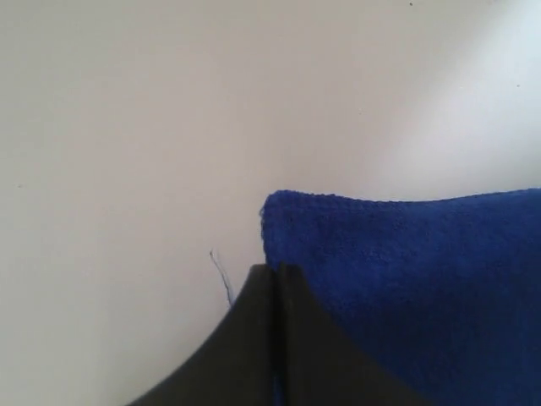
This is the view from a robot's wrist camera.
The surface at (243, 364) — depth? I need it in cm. about 7.0 cm
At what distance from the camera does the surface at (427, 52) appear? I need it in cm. about 28.2 cm
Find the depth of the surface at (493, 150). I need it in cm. about 24.9 cm
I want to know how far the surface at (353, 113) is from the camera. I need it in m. about 0.245 m
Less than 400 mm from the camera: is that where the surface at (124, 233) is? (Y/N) Y
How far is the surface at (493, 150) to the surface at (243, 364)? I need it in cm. about 23.1 cm
